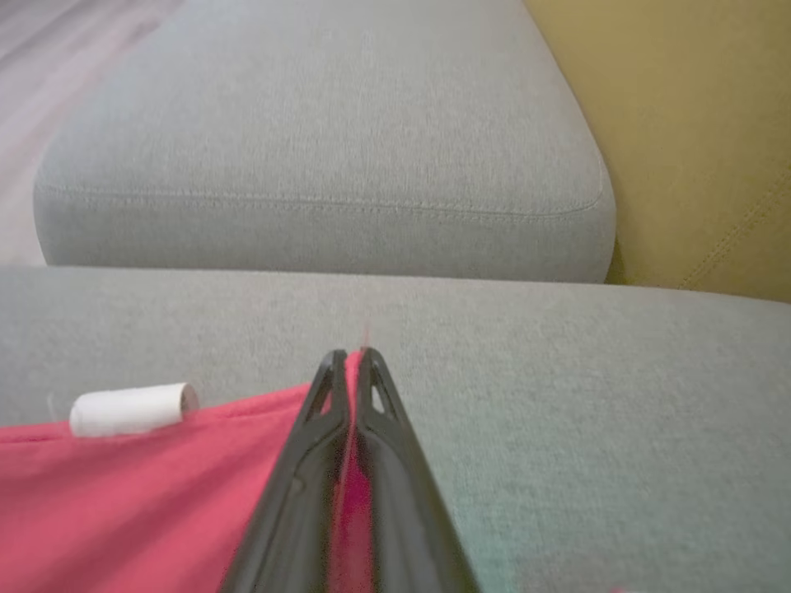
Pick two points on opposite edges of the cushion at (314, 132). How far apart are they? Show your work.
Actual size ≈ 50.4 cm
Edge pixels: (65, 124), (594, 142)
Size in pixels = √((594 - 65)² + (142 - 124)²) = 529 px
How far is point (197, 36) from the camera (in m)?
0.464
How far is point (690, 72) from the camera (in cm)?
32.5
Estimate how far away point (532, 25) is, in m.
0.524
